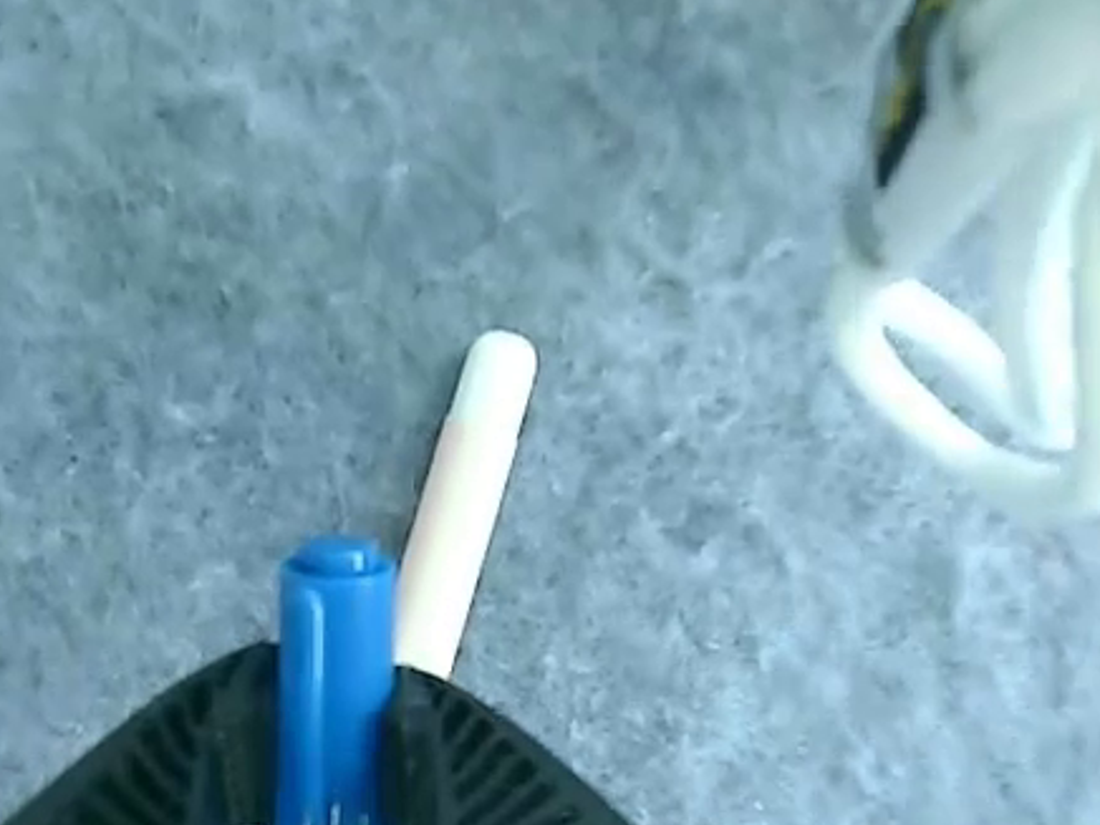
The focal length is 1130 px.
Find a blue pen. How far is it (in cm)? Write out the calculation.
Pixel: (331, 700)
Opposite edges: (276, 805), (379, 807)
Size in the image = √((379 - 276)² + (807 - 805)²) = 103 px
Physical size ≈ 1.1 cm
Distance = focal length × physical size / size in the image = 1130 × 1.1 / 103 = 12.1 cm
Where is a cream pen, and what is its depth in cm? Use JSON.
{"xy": [460, 498], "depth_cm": 17.7}
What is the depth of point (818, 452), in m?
0.190
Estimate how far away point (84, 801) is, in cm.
10.1
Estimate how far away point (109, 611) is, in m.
0.178
